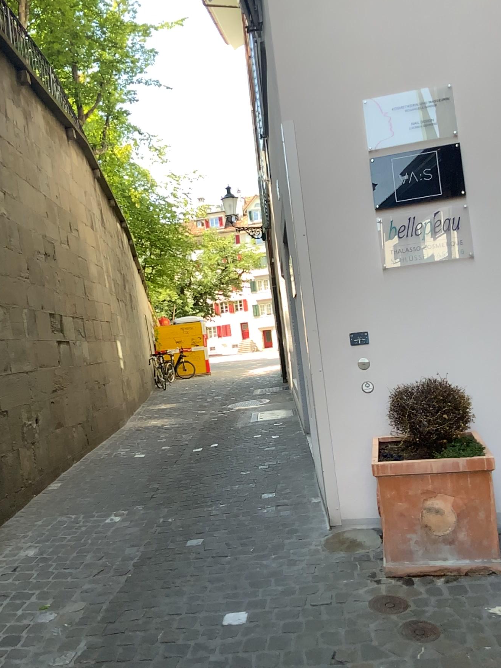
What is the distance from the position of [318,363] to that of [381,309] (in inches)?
19.6

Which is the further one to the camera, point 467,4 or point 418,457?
point 467,4

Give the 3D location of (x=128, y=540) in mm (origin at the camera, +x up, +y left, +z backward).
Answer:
(-1335, 792, -3925)

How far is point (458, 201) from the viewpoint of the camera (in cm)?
345

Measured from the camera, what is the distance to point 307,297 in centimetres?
372

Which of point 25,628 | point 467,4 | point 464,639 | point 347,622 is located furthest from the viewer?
point 467,4

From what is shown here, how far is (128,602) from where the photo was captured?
3027 mm

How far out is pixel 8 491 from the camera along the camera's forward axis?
4777mm

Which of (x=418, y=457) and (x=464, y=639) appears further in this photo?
(x=418, y=457)

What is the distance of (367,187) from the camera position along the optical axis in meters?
3.57

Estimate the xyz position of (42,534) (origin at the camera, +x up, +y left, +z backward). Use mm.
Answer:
(-1409, 1461, -4255)

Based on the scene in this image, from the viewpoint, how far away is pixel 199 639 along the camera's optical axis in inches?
102

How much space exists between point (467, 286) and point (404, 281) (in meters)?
0.35

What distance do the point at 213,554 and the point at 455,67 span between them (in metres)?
3.13

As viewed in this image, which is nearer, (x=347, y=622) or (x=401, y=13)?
(x=347, y=622)

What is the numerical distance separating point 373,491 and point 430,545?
2.04ft

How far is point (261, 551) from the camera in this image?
3433 millimetres

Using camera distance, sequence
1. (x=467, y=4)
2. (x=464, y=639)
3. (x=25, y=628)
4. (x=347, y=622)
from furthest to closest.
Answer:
1. (x=467, y=4)
2. (x=25, y=628)
3. (x=347, y=622)
4. (x=464, y=639)

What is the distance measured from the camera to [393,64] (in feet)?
11.6

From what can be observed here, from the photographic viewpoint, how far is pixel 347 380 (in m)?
3.62

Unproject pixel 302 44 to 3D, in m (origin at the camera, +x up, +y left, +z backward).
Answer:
(1.76, -0.31, -3.64)

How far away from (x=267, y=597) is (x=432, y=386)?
4.27 ft

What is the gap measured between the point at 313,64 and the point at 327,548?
9.28 feet
